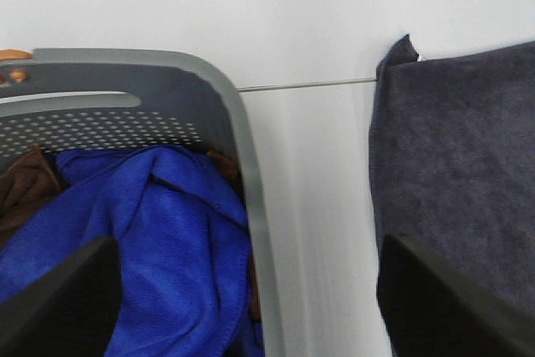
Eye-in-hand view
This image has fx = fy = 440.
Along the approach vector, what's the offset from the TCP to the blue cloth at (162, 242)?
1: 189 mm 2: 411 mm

1: 189 mm

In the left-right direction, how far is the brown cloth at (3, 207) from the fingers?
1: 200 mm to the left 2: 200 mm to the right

1: 200 mm to the left

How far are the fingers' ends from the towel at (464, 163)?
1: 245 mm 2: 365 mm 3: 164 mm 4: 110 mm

2: 365 mm

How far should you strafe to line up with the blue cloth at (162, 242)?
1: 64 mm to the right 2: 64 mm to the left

2: 64 mm to the left

